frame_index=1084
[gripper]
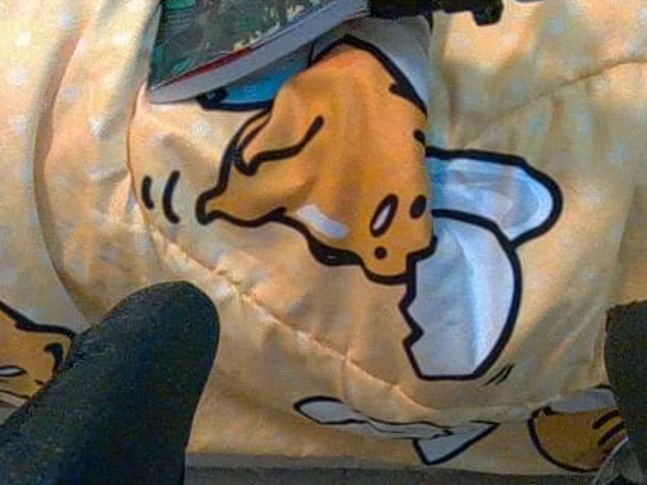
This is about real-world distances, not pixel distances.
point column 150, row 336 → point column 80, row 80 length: 332 mm
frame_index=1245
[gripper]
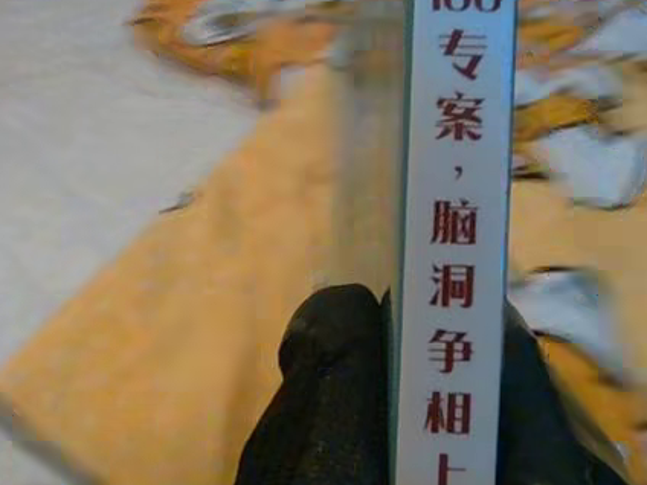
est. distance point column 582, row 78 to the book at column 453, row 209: 624 mm
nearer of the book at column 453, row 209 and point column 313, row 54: the book at column 453, row 209
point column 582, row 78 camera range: 612 mm
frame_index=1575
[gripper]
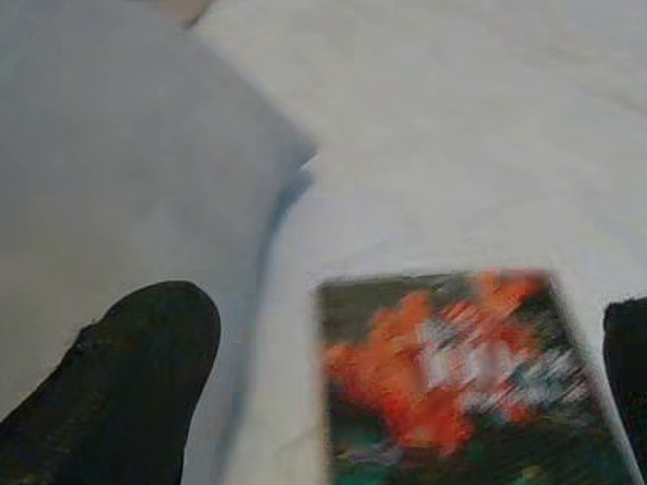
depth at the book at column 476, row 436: 275 mm
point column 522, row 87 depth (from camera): 581 mm
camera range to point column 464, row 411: 286 mm
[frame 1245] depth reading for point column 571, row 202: 424 mm
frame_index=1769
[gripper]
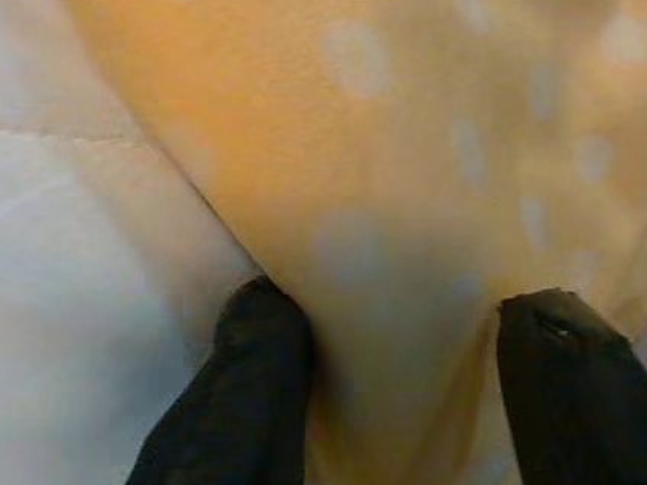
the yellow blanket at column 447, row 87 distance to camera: 92 mm
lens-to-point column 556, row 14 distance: 111 mm
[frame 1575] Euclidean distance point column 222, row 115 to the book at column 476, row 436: 189 mm
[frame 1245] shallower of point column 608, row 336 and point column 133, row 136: point column 608, row 336
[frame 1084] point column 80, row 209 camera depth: 374 mm
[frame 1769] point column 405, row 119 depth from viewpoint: 85 mm
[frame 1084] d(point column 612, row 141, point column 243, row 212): 215 mm
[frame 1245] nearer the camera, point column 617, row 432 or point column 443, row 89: point column 443, row 89
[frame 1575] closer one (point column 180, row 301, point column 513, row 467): point column 180, row 301
